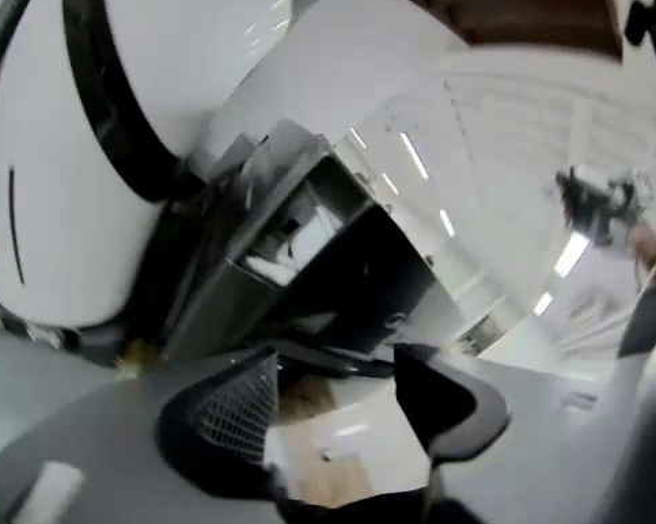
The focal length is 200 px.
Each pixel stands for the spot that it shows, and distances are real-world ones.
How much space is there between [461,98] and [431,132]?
1128mm

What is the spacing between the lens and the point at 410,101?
2529mm

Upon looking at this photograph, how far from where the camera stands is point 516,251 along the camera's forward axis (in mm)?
2960

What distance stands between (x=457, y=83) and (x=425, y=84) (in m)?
0.574

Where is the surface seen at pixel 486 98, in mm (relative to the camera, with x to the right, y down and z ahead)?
(1626, -1658, 1387)

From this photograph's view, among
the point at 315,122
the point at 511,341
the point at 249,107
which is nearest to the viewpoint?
the point at 249,107

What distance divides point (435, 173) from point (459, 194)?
0.682m

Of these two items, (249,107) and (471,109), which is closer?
(249,107)

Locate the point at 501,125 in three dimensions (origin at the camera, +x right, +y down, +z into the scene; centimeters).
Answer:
(185.5, -143.6, 149.7)

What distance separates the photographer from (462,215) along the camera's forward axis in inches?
159.03

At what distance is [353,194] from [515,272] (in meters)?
5.182

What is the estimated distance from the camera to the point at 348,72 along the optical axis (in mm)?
1085

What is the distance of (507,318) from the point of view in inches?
165.57

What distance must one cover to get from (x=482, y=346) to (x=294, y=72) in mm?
6340

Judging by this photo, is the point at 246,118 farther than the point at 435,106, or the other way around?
the point at 435,106

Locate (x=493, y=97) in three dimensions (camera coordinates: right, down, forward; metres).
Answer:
(1.633, -1.609, 1.300)

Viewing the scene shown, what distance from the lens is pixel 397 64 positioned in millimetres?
1095

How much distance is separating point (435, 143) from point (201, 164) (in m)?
3.497

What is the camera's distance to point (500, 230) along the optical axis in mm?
3042

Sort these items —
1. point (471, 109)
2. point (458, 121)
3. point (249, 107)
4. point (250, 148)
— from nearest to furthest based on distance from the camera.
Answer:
point (250, 148), point (249, 107), point (471, 109), point (458, 121)

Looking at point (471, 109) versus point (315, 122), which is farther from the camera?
point (471, 109)

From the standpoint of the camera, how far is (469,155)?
2406mm

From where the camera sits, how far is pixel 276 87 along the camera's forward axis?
104.3 centimetres
